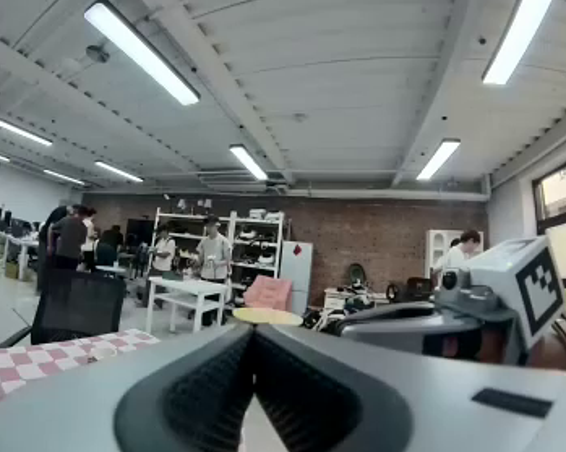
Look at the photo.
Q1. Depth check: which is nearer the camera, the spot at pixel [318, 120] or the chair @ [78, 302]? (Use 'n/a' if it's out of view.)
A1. chair @ [78, 302]

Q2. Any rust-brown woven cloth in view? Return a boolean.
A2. False

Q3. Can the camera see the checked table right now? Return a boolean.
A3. True

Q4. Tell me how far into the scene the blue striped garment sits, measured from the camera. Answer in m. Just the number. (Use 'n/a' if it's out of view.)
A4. n/a

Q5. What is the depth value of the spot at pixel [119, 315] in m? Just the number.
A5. 1.14

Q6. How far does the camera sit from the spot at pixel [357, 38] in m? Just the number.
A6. 1.62

